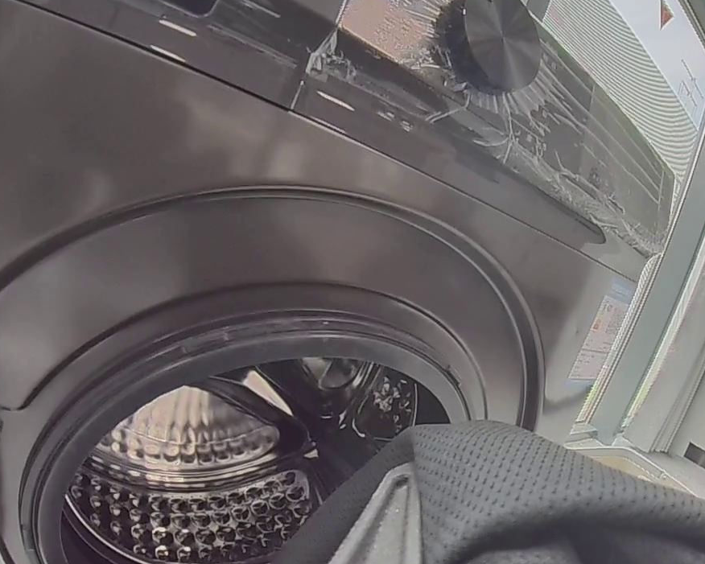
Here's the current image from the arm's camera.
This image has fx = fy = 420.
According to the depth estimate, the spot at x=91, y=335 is 0.177 metres from the camera.
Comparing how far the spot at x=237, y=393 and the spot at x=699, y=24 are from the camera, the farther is the spot at x=699, y=24.
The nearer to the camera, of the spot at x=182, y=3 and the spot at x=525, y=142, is the spot at x=182, y=3.
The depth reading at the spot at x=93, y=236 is 0.161 metres.
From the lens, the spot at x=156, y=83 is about 0.146 metres away.
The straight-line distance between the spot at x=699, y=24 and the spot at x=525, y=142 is 1.987 metres.
